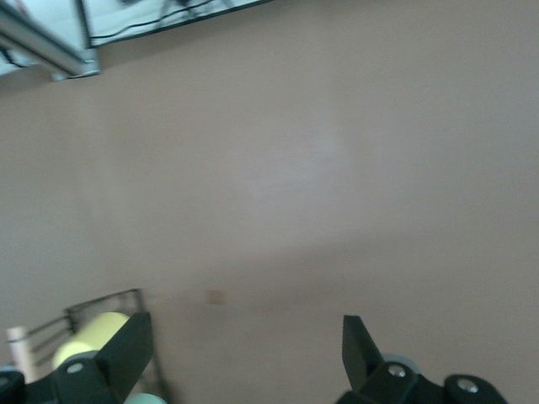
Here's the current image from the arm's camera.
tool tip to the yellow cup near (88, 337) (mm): 370
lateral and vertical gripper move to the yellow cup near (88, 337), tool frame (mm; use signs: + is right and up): -229, -148
